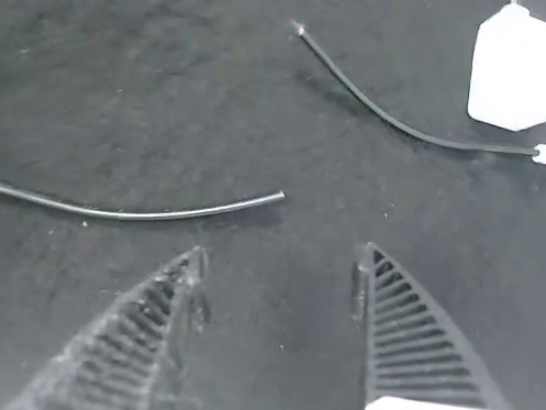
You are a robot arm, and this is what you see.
In camera coordinates, the point at (x=308, y=53) has a depth of 22 centimeters.
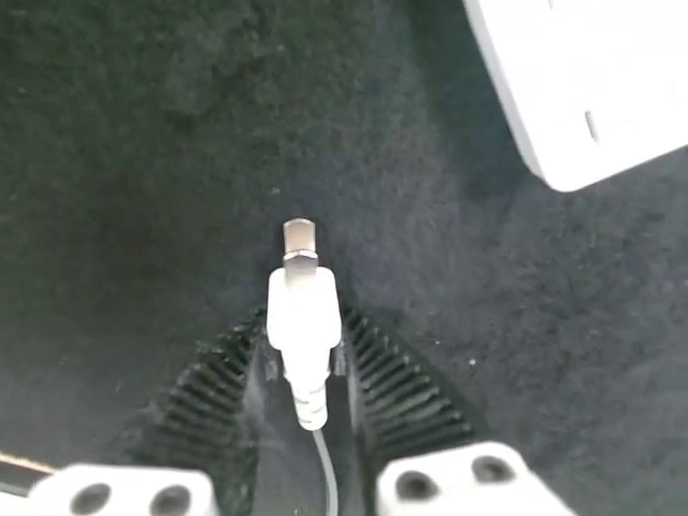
In camera coordinates, the white two-prong plug located at (x=303, y=306) has a depth of 11 centimeters.
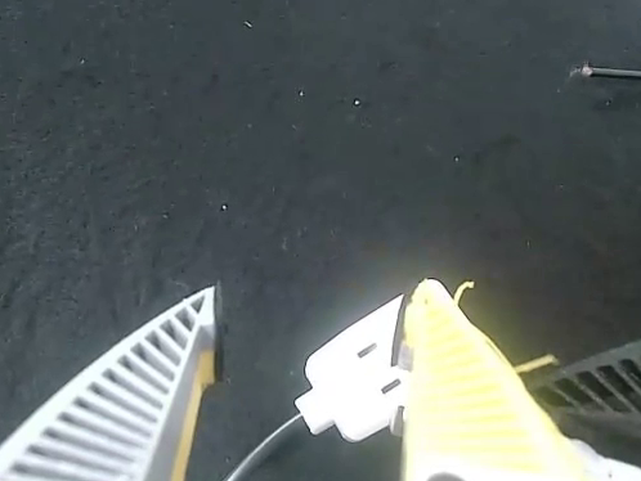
In camera coordinates, the socket located at (x=352, y=374) has a depth of 18 centimeters.
